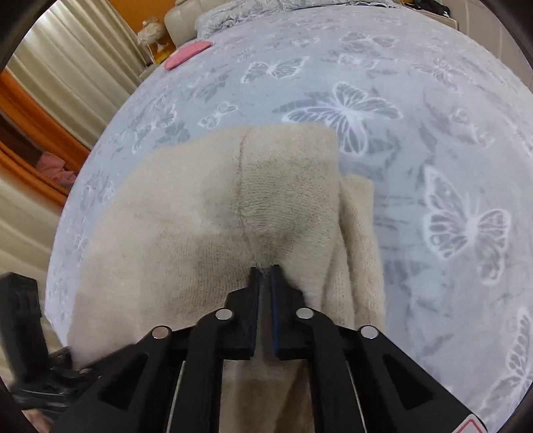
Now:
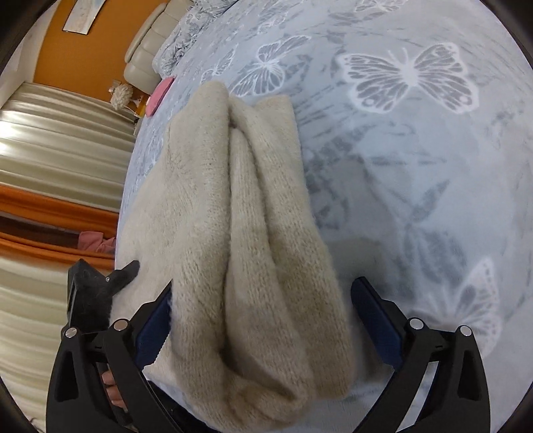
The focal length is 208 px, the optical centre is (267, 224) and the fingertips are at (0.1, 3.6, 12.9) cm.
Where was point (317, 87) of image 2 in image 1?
[399, 189]
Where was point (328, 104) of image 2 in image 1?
[404, 219]
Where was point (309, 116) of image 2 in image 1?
[383, 219]
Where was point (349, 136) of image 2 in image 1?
[409, 265]
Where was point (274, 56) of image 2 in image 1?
[358, 108]
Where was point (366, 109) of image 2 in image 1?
[431, 246]
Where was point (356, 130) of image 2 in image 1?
[417, 263]
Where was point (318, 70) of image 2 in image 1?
[404, 169]
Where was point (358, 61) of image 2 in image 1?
[442, 186]
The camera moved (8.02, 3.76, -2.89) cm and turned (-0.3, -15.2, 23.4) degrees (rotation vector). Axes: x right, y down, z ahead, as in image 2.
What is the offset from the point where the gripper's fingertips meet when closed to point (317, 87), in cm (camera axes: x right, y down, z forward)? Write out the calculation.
In image 1: (399, 189)
Lens distortion: too large to triangulate
Depth ≈ 14.3 cm
Right of the camera ≈ 4.2 cm
Down from the camera ≈ -11.6 cm
Offset = (right, down, depth) − fingertips = (4.2, -11.6, 14.3) − (0.1, 3.6, 12.9) = (4.1, -15.2, 1.4) cm
Between the fingers? no
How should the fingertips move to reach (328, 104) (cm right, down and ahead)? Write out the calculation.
In image 1: (404, 219)
Lens distortion: too large to triangulate
Depth ≈ 13.3 cm
Right of the camera ≈ 4.7 cm
Down from the camera ≈ -9.1 cm
Offset = (right, down, depth) − fingertips = (4.7, -9.1, 13.3) − (0.1, 3.6, 12.9) = (4.6, -12.7, 0.4) cm
Between the fingers? no
